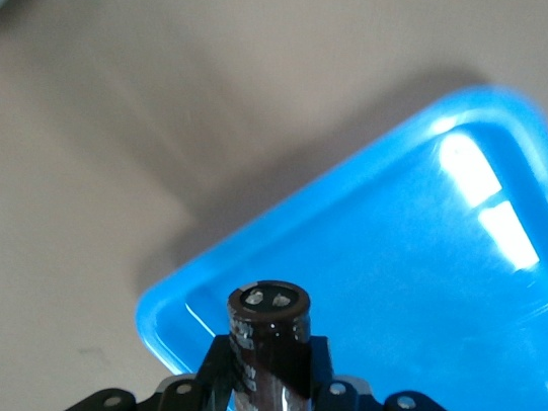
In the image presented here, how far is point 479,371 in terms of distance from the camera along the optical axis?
0.881 feet

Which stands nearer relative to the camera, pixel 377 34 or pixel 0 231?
pixel 377 34

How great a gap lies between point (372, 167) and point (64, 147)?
187mm

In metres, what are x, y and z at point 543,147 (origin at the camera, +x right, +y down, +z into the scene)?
(0.129, -0.028, 0.181)

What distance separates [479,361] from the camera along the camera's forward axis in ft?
0.873

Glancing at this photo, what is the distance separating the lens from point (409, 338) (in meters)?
0.265

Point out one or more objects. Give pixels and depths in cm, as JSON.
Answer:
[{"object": "capacitor", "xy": [268, 365], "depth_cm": 13.5}]

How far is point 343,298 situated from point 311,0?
17.7 centimetres

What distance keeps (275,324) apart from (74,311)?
229 millimetres

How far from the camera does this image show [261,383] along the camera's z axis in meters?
0.138

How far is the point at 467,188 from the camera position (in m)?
0.219

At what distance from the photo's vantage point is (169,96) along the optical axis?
8.99 inches

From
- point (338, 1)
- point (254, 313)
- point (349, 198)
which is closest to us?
point (254, 313)

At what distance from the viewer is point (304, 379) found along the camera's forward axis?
142 mm

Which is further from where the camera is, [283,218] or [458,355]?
[458,355]

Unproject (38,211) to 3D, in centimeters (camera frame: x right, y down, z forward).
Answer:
(-15.6, 0.4, 26.9)

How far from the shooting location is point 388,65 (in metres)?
0.206

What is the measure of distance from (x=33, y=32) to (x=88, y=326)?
0.667ft
